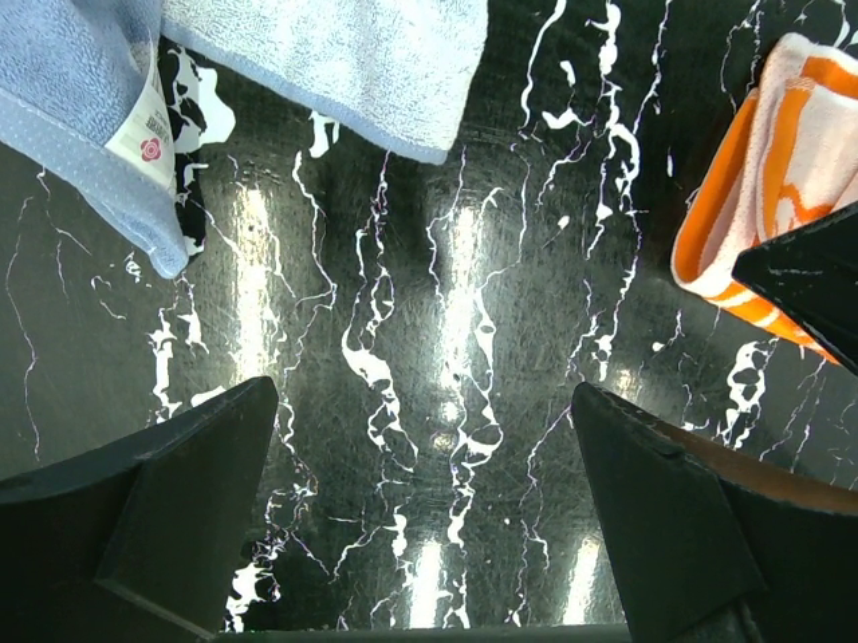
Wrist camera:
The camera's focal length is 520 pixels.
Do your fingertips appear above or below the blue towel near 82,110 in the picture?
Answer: Below
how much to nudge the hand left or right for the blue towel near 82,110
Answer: Left: 118 millimeters
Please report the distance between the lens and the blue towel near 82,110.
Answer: 177 millimeters
